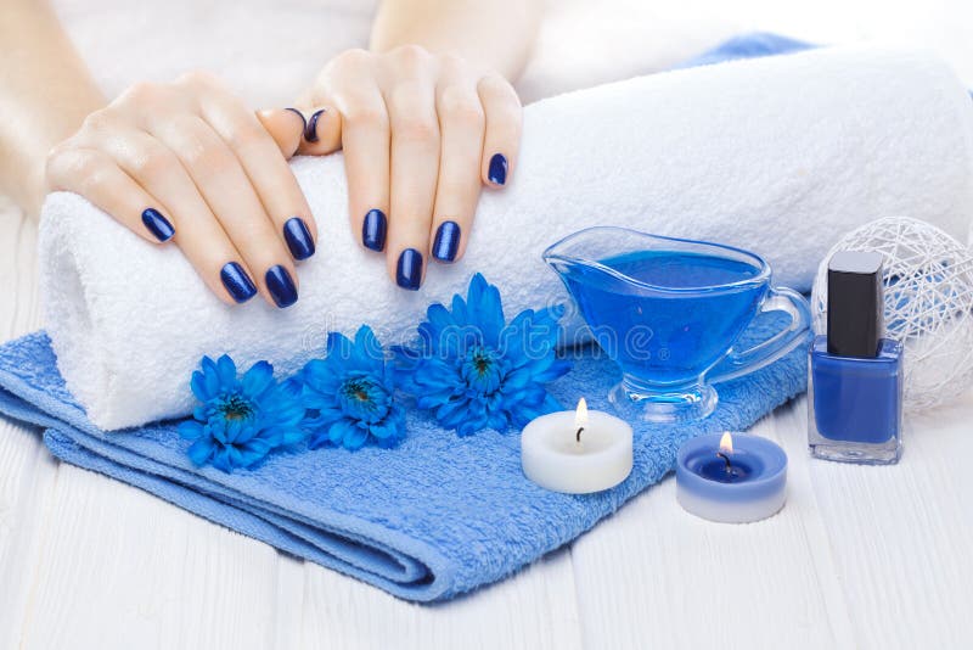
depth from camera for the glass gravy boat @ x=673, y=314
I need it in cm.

The camera is 66.4 cm from the glass gravy boat @ x=673, y=314.

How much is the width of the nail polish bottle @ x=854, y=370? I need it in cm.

3.2 cm

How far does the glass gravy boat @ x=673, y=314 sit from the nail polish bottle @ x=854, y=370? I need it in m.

Estimated: 0.067 m.

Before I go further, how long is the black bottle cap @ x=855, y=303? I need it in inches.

Somewhere around 1.4 in.

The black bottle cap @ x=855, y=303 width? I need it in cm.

Looks like 1.9 cm.

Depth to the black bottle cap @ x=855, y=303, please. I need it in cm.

Somewhere near 64.4 cm.

